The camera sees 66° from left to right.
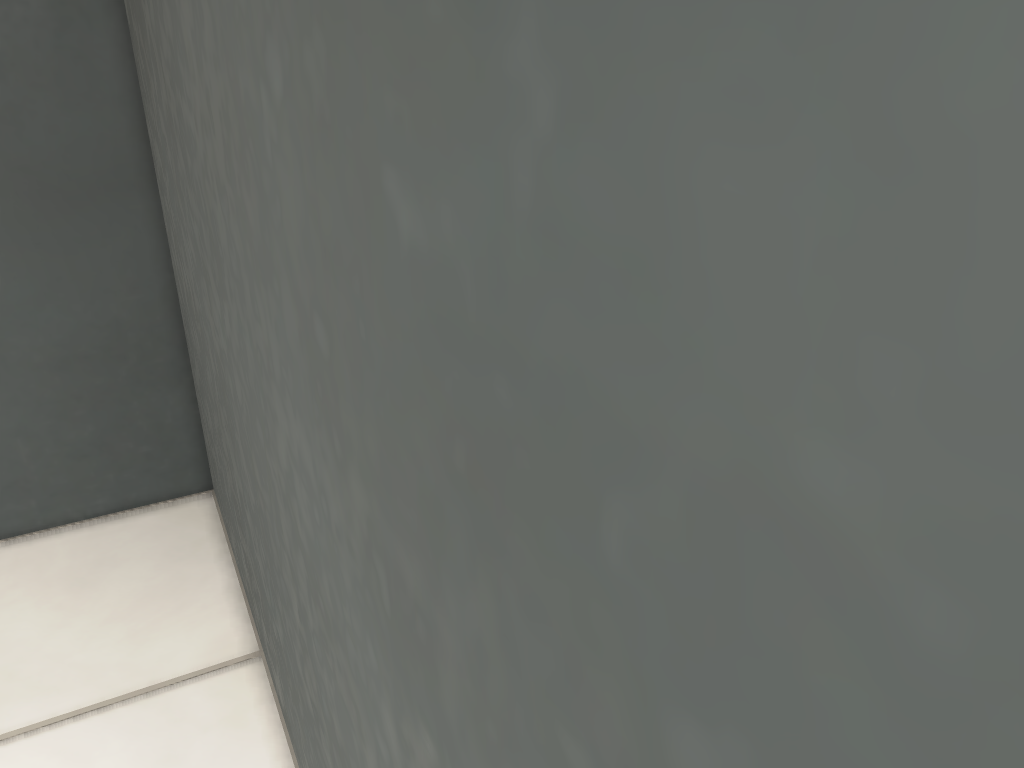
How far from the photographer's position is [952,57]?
111 mm

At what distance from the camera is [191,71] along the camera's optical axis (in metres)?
0.83

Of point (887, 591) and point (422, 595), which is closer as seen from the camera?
point (887, 591)

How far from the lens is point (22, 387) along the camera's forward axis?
1712 millimetres

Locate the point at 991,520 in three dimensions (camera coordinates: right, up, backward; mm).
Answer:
(72, -20, -119)

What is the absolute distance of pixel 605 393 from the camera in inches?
8.32

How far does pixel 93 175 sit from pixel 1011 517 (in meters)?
1.80

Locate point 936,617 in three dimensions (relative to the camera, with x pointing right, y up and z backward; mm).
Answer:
(70, -39, -131)

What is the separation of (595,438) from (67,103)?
167.2 cm

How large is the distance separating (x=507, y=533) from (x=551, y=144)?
14.5cm

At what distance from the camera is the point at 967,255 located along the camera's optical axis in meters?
0.11

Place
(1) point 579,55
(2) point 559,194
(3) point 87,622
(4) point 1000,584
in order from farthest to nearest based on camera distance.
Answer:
(3) point 87,622, (2) point 559,194, (1) point 579,55, (4) point 1000,584

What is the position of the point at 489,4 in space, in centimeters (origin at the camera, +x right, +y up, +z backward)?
(-0.6, 10.8, -22.7)

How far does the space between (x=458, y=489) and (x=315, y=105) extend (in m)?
0.22

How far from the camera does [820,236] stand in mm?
137

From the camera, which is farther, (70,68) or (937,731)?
(70,68)

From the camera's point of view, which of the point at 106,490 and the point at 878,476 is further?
the point at 106,490

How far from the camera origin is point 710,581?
0.609 feet

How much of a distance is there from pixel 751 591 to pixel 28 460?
6.487ft

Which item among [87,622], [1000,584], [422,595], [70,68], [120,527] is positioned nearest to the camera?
[1000,584]

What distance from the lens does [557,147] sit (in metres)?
0.21

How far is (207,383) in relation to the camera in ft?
4.92

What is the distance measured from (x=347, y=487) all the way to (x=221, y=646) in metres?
1.23
